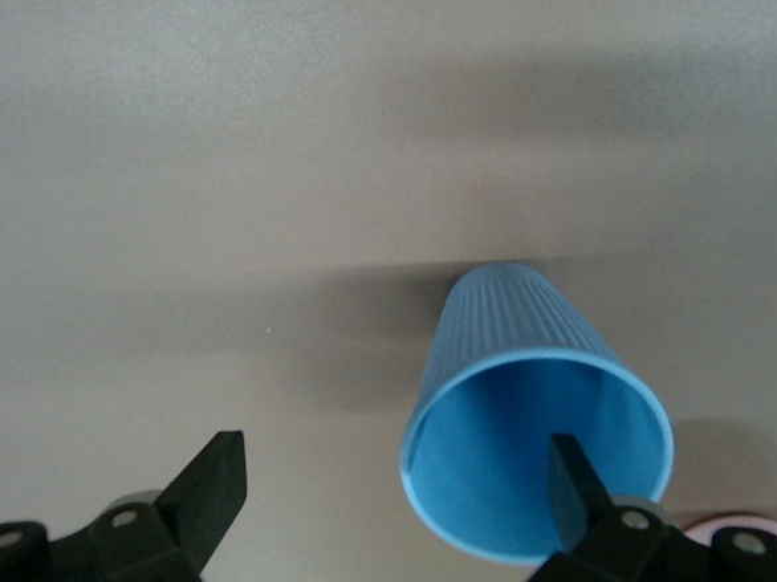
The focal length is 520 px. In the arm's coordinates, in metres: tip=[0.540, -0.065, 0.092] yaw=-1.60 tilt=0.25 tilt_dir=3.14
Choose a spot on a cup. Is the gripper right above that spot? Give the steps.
Cup: at (458, 455)
Going straight down, the gripper lands at: (405, 331)
Error right in the image: about 0.022 m
Error up in the image: about -0.017 m
Image right, in the arm's axes = (cos(yaw), sin(yaw)) = (cos(-1.60), sin(-1.60)) = (-0.029, -1.000)
Image up, in the arm's axes = (-sin(yaw), cos(yaw)) = (1.000, -0.029)
Move = error right * image right + error up * image up = 0.022 * (-0.029, -1.000) + (-0.017) * (1.000, -0.029) = (-0.018, -0.022) m
New position = tip + move = (0.540, -0.065) + (-0.018, -0.022) = (0.522, -0.087) m
Length of the move = sqrt((-0.018)^2 + (-0.022)^2) = 0.028 m
Lined up (within 0.02 m)? 0.028 >= 0.02, so no
